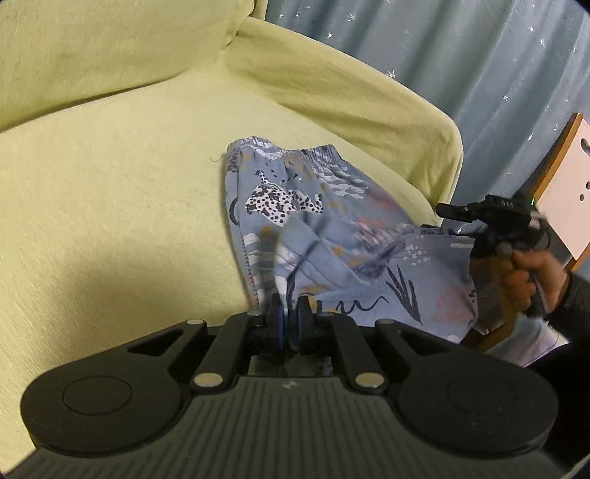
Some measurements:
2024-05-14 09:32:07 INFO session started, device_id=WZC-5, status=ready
distance the blue-grey curtain at pixel x=461, y=48 and the yellow-green sofa at pixel x=111, y=192
Answer:
It comes to 799 mm.
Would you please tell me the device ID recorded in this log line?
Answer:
The device ID recorded in the log line is WZC-5.
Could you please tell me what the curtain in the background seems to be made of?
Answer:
The curtain seems to be made of fabric.
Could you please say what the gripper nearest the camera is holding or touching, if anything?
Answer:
A blue-grey patterned garment
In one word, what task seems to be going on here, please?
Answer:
Folding
